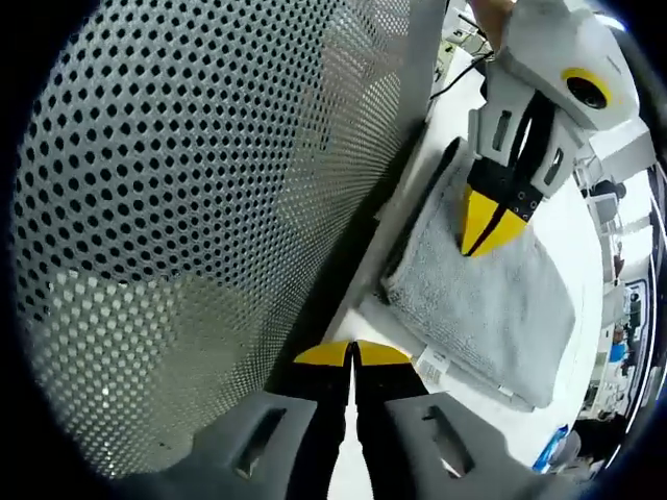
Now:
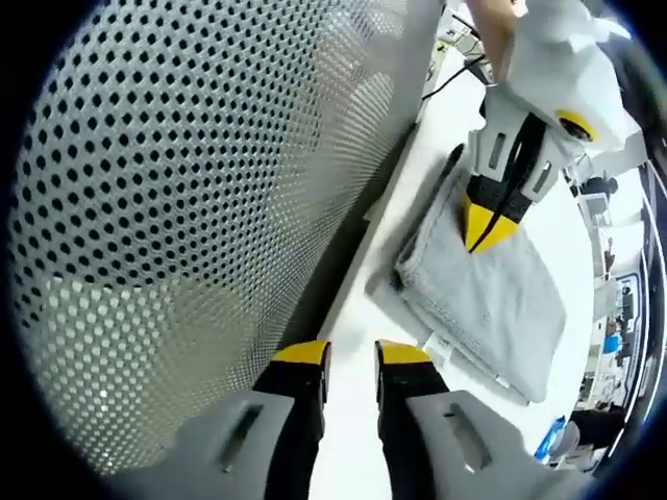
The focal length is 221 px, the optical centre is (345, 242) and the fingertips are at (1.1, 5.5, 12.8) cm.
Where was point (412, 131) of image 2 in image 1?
[422, 130]
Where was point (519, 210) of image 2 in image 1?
[528, 205]
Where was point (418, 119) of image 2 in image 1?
[427, 118]
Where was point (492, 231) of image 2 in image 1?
[495, 229]
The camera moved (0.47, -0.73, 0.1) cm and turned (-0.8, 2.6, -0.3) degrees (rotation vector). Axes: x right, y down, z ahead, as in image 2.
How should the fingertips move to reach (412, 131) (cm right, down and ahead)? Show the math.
Same point in image 1: (422, 130)
Lens distortion: too large to triangulate
Depth by eye ≈ 20.0 cm
Right of the camera ≈ 6.8 cm
Down from the camera ≈ -11.4 cm
Offset = (right, down, depth) - fingertips = (6.8, -11.4, 20.0) - (1.1, 5.5, 12.8) = (5.7, -16.9, 7.2) cm
Between the fingers? no
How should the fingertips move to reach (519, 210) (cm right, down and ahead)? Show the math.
Same point in image 1: (528, 205)
Lens distortion: too large to triangulate
Depth by eye ≈ 12.3 cm
Right of the camera ≈ 12.7 cm
Down from the camera ≈ -2.4 cm
Offset = (right, down, depth) - fingertips = (12.7, -2.4, 12.3) - (1.1, 5.5, 12.8) = (11.6, -7.9, -0.5) cm
Between the fingers? no
